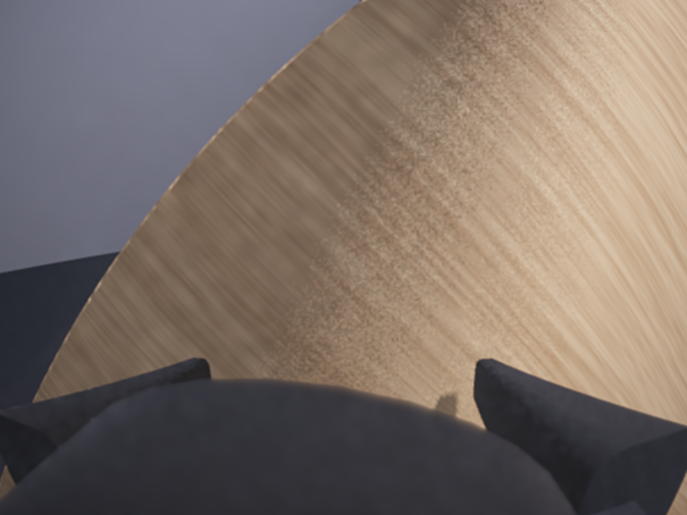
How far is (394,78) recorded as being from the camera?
0.119m

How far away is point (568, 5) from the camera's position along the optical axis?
0.364 ft

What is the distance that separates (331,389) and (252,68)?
0.722 metres

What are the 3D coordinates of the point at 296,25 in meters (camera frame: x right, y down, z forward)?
(-0.093, -0.432, 0.609)

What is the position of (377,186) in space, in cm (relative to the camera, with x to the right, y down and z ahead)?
(1.1, -2.4, 12.3)

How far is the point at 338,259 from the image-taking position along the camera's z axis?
0.126 meters

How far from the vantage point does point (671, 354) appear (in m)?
0.125

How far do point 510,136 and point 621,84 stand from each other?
0.063 meters

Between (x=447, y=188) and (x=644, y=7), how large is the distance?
0.465ft

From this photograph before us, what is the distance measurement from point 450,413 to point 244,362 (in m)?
0.079

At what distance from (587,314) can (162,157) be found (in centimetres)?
70.2

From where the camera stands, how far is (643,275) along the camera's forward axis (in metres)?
0.122

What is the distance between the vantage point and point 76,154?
0.419 metres

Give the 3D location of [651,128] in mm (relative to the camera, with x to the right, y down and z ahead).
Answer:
(129, -55, 115)

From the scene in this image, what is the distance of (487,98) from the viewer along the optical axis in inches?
4.65

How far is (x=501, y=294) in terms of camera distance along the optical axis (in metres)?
0.125

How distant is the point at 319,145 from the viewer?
0.402ft
